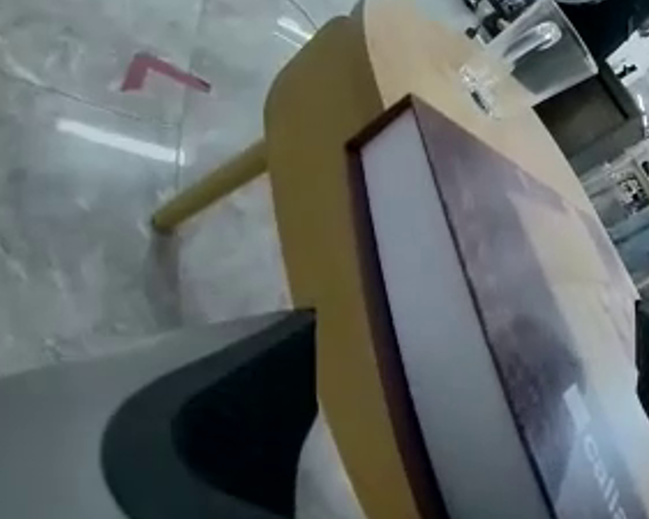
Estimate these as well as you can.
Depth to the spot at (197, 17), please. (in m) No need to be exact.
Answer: Around 0.66 m.
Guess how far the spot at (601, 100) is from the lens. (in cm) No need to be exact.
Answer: Around 103 cm.
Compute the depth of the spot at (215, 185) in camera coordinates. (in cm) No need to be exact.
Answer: Around 41 cm.
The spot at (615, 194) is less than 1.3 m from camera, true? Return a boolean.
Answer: False
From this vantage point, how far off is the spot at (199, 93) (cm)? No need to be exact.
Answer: Around 62 cm.
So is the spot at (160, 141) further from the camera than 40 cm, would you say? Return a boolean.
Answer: True
